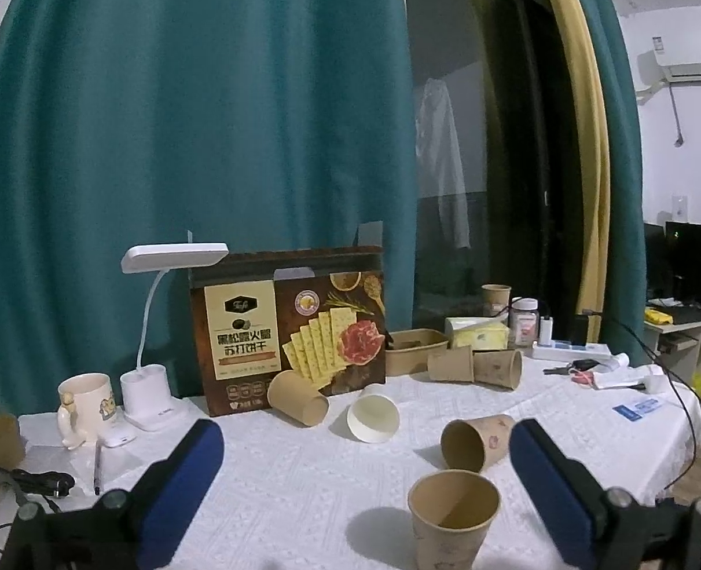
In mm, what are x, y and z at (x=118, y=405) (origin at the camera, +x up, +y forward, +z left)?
(-212, 539, 441)

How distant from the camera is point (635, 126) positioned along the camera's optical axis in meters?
0.95

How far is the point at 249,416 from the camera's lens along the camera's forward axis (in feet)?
1.72

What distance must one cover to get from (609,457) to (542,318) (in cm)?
41.5

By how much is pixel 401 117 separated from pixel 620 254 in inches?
35.71

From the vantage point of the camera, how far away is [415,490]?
0.783ft

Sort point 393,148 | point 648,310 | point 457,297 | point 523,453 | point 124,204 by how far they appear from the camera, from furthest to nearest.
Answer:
point 457,297 → point 648,310 → point 393,148 → point 124,204 → point 523,453

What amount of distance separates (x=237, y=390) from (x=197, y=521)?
0.26m

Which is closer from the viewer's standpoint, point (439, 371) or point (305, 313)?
point (305, 313)

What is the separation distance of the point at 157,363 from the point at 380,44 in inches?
29.90

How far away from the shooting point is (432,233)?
5.264ft

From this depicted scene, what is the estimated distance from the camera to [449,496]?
0.835ft

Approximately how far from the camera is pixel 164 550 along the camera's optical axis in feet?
0.19

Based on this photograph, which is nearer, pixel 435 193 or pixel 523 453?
pixel 523 453

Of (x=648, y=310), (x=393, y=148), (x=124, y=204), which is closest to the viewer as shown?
(x=124, y=204)

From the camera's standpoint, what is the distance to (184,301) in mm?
604

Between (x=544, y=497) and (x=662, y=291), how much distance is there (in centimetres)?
195.2

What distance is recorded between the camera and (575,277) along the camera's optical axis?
42.73 inches

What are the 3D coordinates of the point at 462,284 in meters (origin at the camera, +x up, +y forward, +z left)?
(0.007, 1.584, -0.515)

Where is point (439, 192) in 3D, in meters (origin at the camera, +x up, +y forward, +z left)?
(0.439, 1.601, -0.410)

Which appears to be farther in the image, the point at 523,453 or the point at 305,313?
the point at 305,313

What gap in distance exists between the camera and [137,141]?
511 mm

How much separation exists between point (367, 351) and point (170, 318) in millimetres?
368
